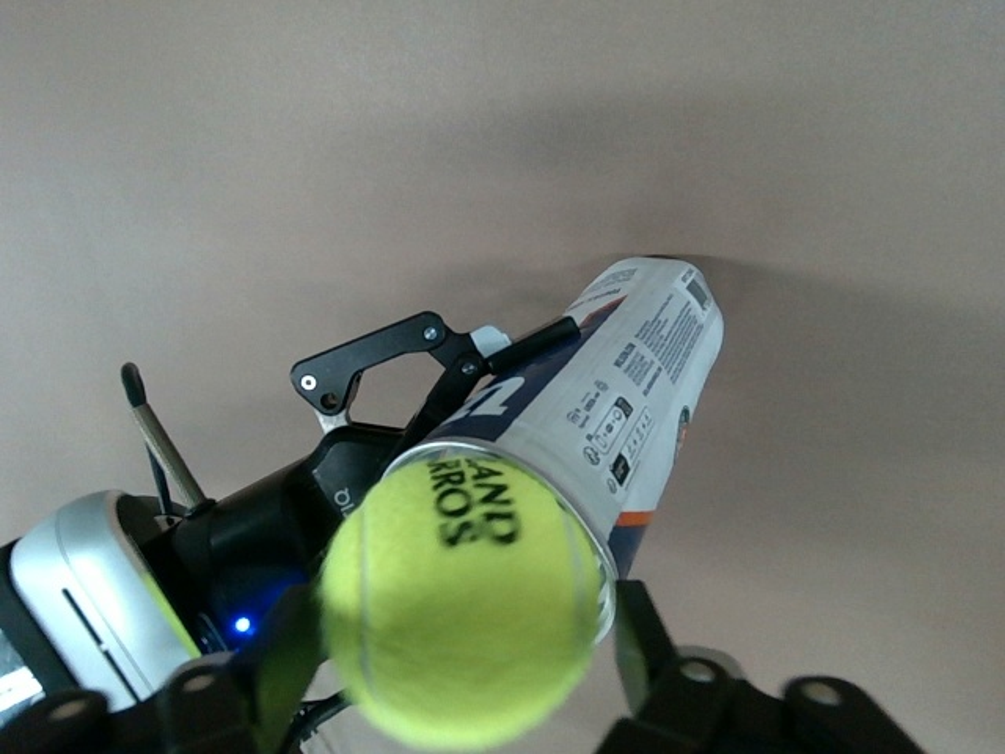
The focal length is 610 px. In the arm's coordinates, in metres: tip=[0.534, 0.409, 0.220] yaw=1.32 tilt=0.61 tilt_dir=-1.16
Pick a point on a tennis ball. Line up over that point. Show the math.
Tennis ball: at (464, 607)
Where the gripper would land: (466, 600)
Gap right in the picture: about 0.014 m
Gap up in the picture: about 0.026 m
Picture right, in the arm's axes = (cos(yaw), sin(yaw)) = (cos(1.32), sin(1.32)) = (0.248, 0.969)
Picture up, in the arm's axes = (-sin(yaw), cos(yaw)) = (-0.969, 0.248)
Move = gap right * picture right + gap up * picture up = 0.014 * (0.248, 0.969) + 0.026 * (-0.969, 0.248) = (-0.022, 0.020) m
Target = tip + move = (0.534, 0.409) + (-0.022, 0.020) = (0.512, 0.429) m
Length of the move = sqrt((-0.022)^2 + 0.020^2) = 0.030 m
Lined up already (within 0.02 m)? 0.030 >= 0.02, so no
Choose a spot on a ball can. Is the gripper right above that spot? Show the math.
Ball can: at (621, 401)
Where the gripper would land: (466, 600)
Gap right in the picture: about 0.020 m
Gap up in the picture: about 0.037 m
Picture right, in the arm's axes = (cos(yaw), sin(yaw)) = (cos(1.32), sin(1.32)) = (0.248, 0.969)
Picture up, in the arm's axes = (-sin(yaw), cos(yaw)) = (-0.969, 0.248)
Move = gap right * picture right + gap up * picture up = 0.020 * (0.248, 0.969) + 0.037 * (-0.969, 0.248) = (-0.031, 0.029) m
Target = tip + move = (0.534, 0.409) + (-0.031, 0.029) = (0.503, 0.438) m
Length of the move = sqrt((-0.031)^2 + 0.029^2) = 0.042 m
Lined up (within 0.02 m)? 0.042 >= 0.02, so no
